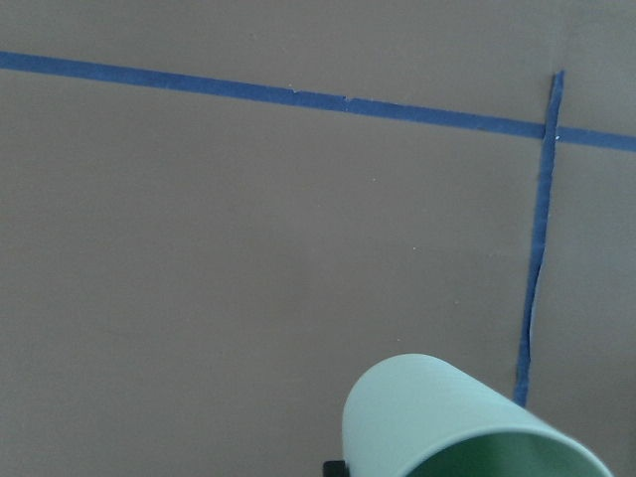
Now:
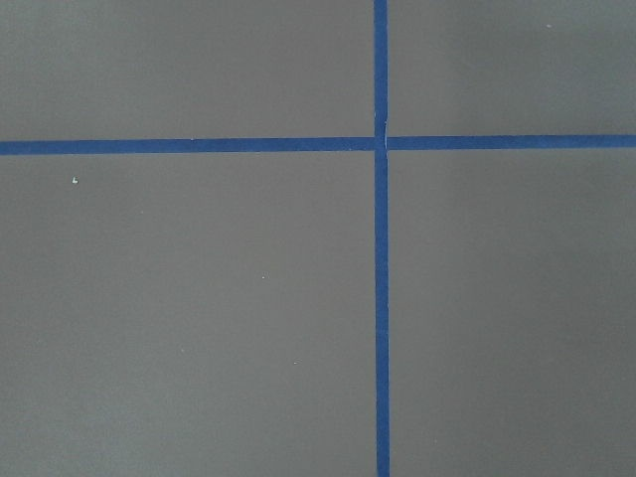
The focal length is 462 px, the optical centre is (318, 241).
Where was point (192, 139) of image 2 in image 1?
out of view
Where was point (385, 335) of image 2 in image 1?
out of view
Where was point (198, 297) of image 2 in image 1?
out of view
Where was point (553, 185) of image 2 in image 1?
[110, 127]
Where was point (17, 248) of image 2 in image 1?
out of view
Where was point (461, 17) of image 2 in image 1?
out of view
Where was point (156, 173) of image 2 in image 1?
out of view
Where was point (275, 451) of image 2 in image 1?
out of view
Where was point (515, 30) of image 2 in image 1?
out of view
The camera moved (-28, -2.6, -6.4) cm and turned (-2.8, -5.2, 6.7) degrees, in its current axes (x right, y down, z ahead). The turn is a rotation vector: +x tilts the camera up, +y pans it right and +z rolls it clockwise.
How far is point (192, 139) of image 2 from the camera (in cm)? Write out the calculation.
Same point in image 1: out of view, so can't triangulate
Estimated depth: about 33.7 cm
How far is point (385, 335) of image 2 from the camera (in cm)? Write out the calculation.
Same point in image 1: out of view, so can't triangulate
Estimated depth: about 34.7 cm
